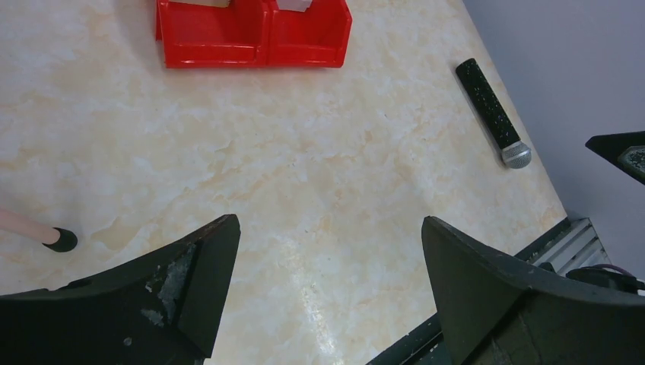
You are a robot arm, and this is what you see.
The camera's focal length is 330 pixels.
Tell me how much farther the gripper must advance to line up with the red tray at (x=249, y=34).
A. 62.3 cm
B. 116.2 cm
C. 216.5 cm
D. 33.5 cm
D
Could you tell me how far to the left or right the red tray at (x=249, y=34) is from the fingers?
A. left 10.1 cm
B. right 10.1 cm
A
